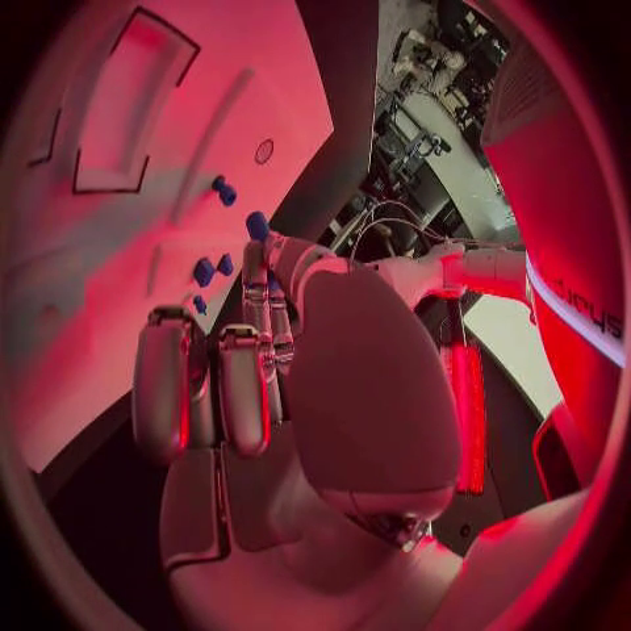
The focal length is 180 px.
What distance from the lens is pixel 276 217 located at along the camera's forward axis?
269mm

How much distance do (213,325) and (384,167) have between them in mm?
651

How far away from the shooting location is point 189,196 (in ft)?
0.348

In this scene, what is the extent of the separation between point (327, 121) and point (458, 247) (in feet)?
1.361

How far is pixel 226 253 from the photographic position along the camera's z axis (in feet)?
0.691

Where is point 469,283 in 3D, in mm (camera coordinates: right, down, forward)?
(423, -68, 356)

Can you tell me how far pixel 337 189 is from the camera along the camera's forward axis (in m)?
0.422

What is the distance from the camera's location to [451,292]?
396 millimetres

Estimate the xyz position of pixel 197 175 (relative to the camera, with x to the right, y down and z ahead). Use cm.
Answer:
(-8.3, -8.2, 9.8)

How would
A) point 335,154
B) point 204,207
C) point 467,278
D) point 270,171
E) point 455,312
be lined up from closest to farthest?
point 204,207 → point 270,171 → point 335,154 → point 467,278 → point 455,312

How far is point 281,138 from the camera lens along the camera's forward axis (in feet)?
0.468

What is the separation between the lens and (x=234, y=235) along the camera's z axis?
0.201 m

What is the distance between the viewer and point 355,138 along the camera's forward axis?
26.8cm

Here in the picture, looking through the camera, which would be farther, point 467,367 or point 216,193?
point 467,367

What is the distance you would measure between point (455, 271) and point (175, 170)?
0.550 m

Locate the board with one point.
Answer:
[118, 222]

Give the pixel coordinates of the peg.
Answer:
(257, 225)

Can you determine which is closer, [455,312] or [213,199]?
[213,199]

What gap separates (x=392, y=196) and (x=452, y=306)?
39.3 centimetres
